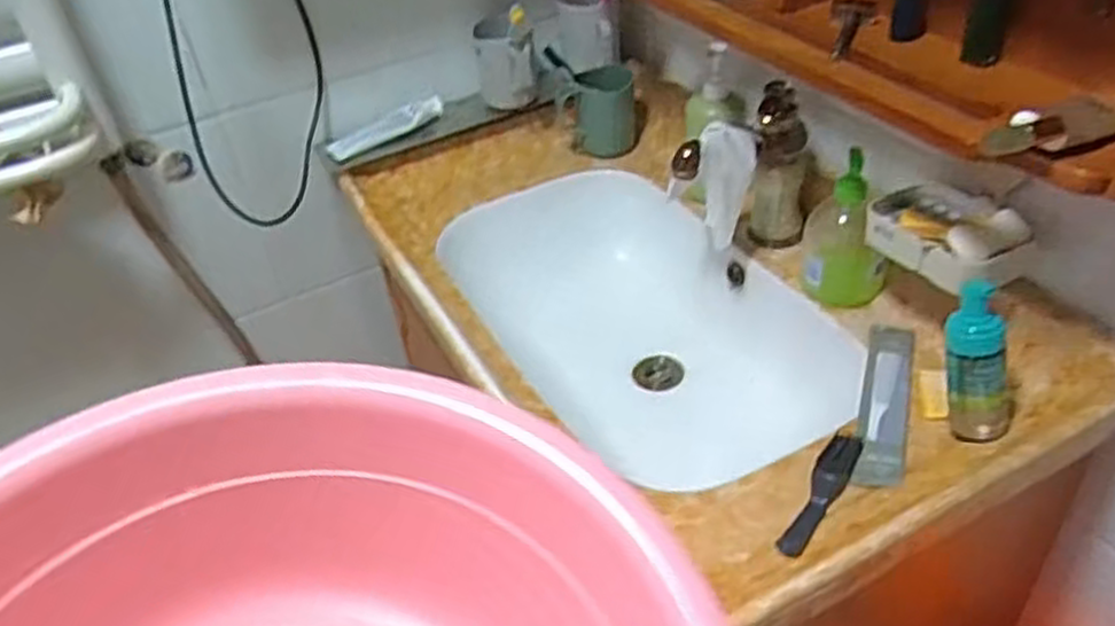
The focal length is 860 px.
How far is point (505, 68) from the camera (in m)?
1.160
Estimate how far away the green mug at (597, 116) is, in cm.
123.2
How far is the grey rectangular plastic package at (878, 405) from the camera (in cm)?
83.0
